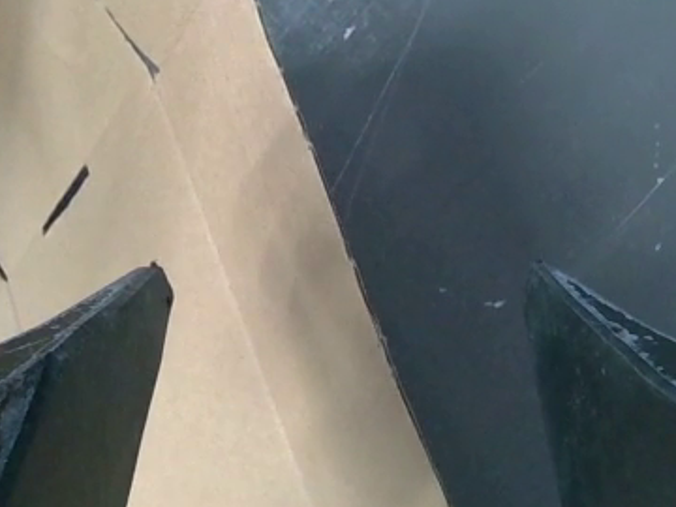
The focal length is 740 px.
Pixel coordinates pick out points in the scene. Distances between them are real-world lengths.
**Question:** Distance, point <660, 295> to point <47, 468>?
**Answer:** 18.8cm

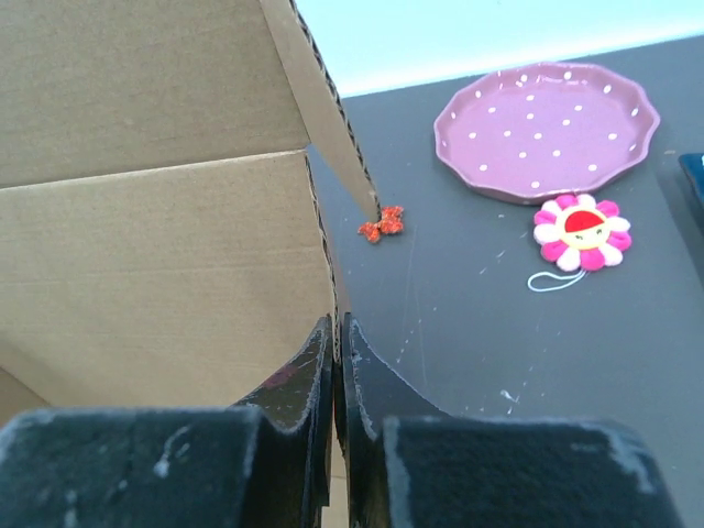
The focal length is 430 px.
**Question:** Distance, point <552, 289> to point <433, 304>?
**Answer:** 9.2cm

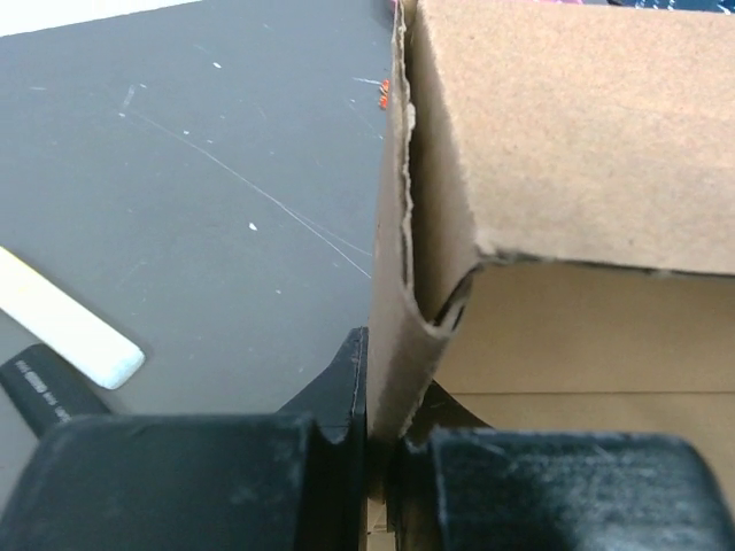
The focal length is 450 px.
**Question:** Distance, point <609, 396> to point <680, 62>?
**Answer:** 18.6cm

